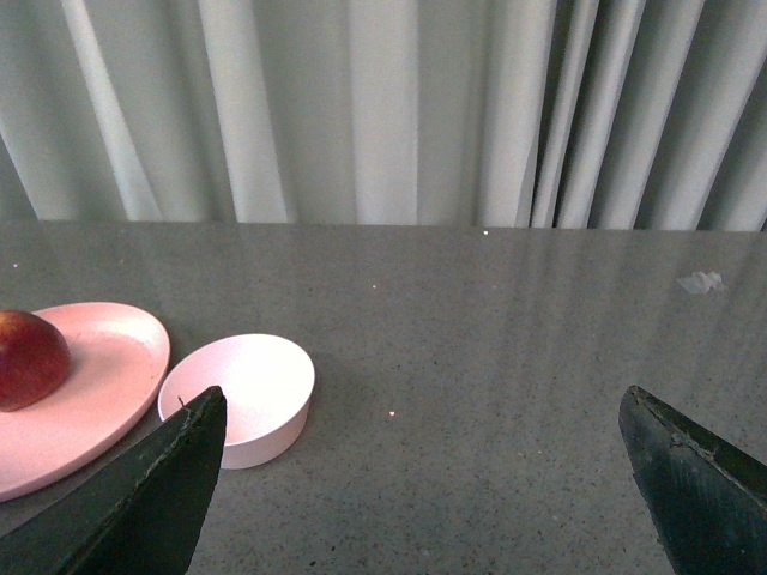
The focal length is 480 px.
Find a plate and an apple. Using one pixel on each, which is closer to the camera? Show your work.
Plate: pixel (118, 342), depth ≈ 49.0 cm
Apple: pixel (36, 359), depth ≈ 40.4 cm
Compare the depths: 40.4 < 49.0
Answer: apple
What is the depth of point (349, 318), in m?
0.530
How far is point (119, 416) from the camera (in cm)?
40.5
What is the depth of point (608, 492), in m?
0.347
